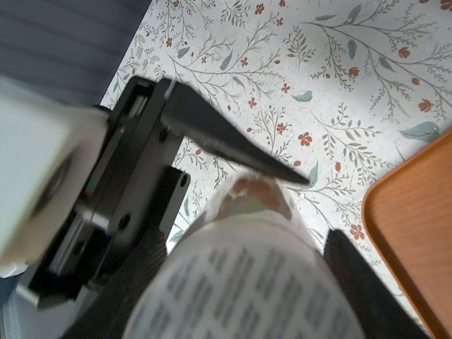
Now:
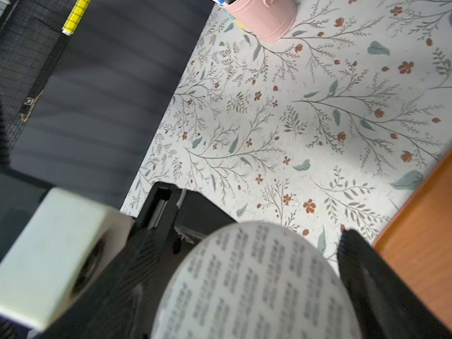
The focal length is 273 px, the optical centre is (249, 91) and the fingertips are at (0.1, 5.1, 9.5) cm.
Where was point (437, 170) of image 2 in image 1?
out of view
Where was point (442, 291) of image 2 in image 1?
[430, 239]
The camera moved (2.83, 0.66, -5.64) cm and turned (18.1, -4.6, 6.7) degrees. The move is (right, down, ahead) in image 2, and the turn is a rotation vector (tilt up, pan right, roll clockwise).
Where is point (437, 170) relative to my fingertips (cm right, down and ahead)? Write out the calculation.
In image 1: out of view, so can't triangulate
Depth by eye ≈ 26.6 cm
Right of the camera ≈ 18.4 cm
Down from the camera ≈ 7.2 cm
From the fingertips = (right, down, depth) − fingertips = (18.4, 7.2, 26.6) − (0.1, 5.1, 9.5) = (18.3, 2.1, 17.1) cm
Is that point where the fingertips would close? no
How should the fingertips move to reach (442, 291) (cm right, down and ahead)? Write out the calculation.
In image 1: (430, 239)
Lens distortion: small
With the camera's turn undone = (430, 239) rotated by (-18.1, 4.6, -6.7) degrees = (549, 362)
Shift in x = 549 − 442 = 107 px
Pixels from centre = 549 − 249 = 300 px
Depth = (focal length × move right − pixels from centre × move ahead) ÷ shift = (273 × 2.83 − 300 × (-5.64)) ÷ 107 = (772.59 − (-1692)) ÷ 107 = 2464.59 ÷ 107 = 23.0 cm
Right of the camera ≈ 16.4 cm
Down from the camera ≈ 15.8 cm
From the fingertips = (right, down, depth) − fingertips = (16.4, 15.8, 23.0) − (0.1, 5.1, 9.5) = (16.3, 10.7, 13.5) cm
Is that point where the fingertips would close? no
